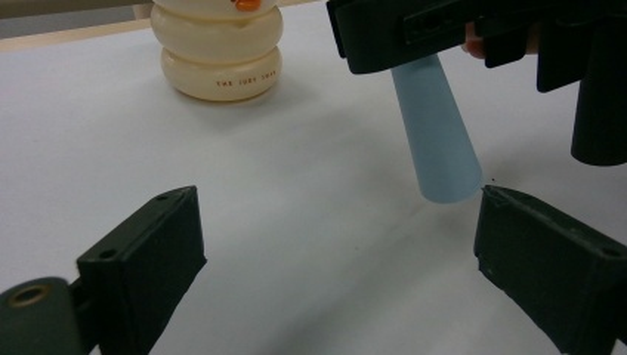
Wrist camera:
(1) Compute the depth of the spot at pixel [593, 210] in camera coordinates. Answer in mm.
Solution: Its depth is about 216 mm.
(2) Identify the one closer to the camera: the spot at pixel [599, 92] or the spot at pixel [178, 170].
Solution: I'd say the spot at pixel [599, 92].
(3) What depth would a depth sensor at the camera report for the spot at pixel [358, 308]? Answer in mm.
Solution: Its depth is about 156 mm.
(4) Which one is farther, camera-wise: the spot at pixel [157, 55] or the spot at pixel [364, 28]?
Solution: That's the spot at pixel [157, 55].
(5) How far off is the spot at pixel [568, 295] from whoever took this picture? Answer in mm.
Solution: That's 66 mm.
